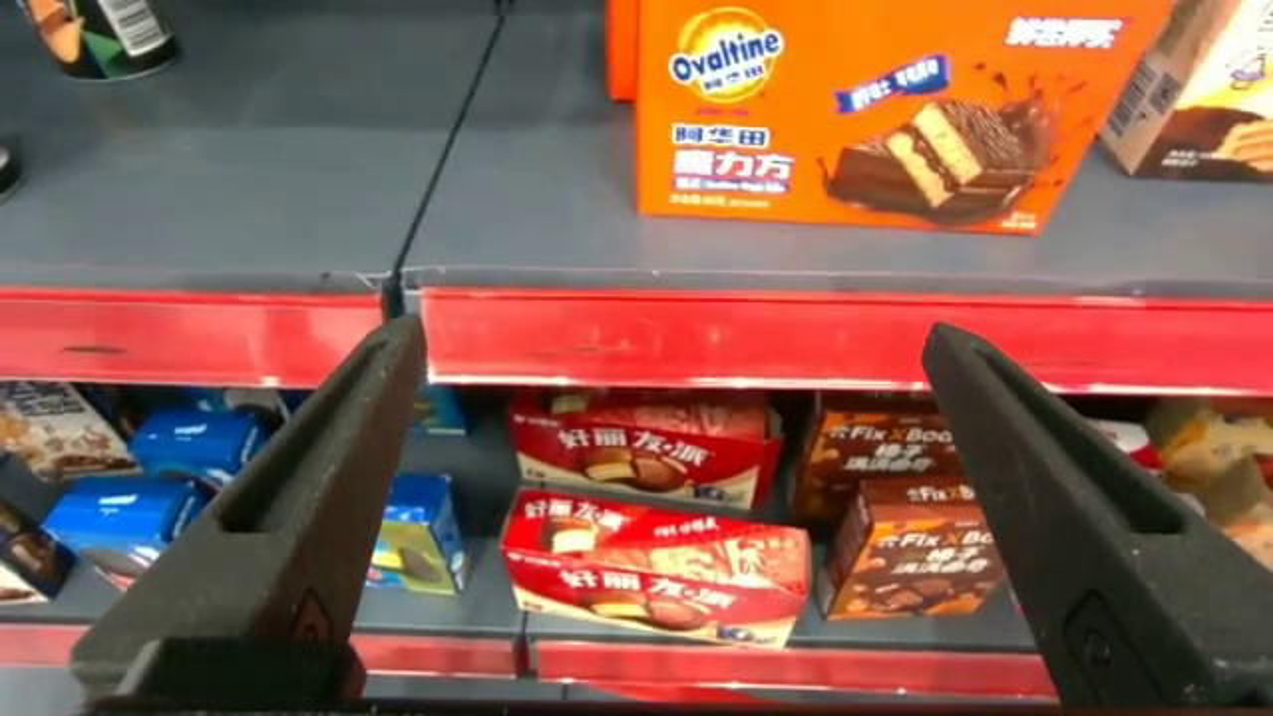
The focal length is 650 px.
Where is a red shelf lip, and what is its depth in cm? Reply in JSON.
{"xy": [524, 337], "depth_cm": 26.2}
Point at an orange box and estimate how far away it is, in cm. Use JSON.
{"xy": [904, 116], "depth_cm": 23.8}
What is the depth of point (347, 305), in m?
0.261
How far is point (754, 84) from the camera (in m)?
0.236
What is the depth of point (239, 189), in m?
0.307
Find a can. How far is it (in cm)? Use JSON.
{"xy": [108, 38], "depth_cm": 36.9}
